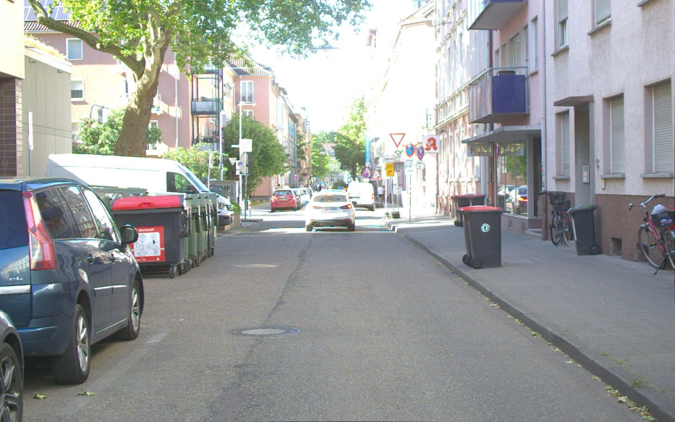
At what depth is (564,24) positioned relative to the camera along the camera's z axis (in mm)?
26959

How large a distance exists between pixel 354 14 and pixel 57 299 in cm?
4161

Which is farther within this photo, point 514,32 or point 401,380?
point 514,32

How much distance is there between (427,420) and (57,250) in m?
3.08

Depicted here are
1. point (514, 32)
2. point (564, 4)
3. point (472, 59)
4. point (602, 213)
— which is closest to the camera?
point (602, 213)

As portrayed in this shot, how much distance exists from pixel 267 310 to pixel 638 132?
27.9ft

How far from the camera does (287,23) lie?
2140 inches

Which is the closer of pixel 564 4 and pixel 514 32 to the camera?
pixel 564 4

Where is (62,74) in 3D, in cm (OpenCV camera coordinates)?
(-1210, -584, 5352)

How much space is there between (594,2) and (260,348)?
1473 centimetres

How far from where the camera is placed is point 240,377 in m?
9.64

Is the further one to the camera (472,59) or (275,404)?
(472,59)

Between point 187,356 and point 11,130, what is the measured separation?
15.2 metres

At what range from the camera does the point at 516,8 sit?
31.6m

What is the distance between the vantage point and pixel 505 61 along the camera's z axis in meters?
37.2

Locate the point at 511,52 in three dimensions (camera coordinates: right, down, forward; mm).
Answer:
(5212, -4527, 35665)

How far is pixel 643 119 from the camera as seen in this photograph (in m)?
20.0

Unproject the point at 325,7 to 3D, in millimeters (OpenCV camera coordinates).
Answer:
(-402, -8238, 50168)

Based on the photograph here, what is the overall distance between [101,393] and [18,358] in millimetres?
2021

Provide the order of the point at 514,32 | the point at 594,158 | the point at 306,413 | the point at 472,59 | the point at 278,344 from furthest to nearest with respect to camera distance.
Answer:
the point at 472,59, the point at 514,32, the point at 594,158, the point at 278,344, the point at 306,413

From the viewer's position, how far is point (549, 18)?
94.0ft

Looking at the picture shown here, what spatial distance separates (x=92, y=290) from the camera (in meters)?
9.34

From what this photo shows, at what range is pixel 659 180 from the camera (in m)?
19.0
